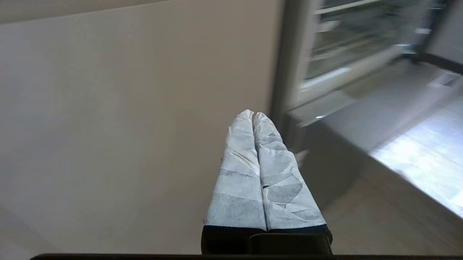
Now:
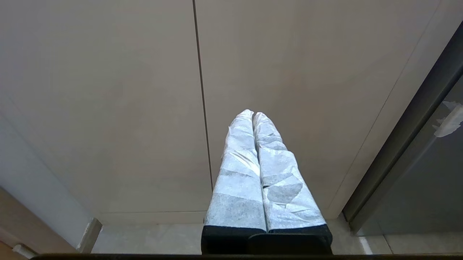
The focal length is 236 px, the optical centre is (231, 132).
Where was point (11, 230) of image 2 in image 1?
out of view
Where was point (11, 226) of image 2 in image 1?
out of view
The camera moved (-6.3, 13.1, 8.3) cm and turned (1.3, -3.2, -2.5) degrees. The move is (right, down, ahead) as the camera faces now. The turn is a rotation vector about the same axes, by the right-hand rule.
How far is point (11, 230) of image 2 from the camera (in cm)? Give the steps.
Match in image 1: out of view, so can't triangulate
Estimated depth ≈ 63.5 cm
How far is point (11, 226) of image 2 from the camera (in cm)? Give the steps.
Match in image 1: out of view, so can't triangulate
Estimated depth ≈ 63.6 cm
